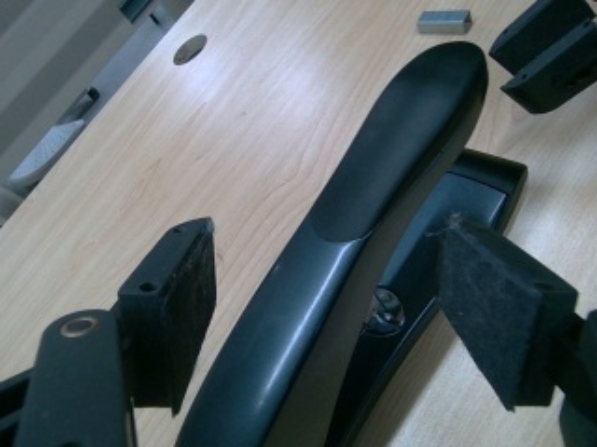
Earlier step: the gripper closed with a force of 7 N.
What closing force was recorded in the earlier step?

The recorded closing force was 7 N.

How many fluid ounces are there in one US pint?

16 fluid ounces

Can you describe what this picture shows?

A dark stapler sits on a light wood-grain table between the black fingers of a gripper, with a small silver metal piece lying nearby.

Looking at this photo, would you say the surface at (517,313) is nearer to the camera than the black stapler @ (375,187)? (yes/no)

yes

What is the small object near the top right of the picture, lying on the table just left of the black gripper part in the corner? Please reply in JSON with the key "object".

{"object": "a small stick of metal staples"}

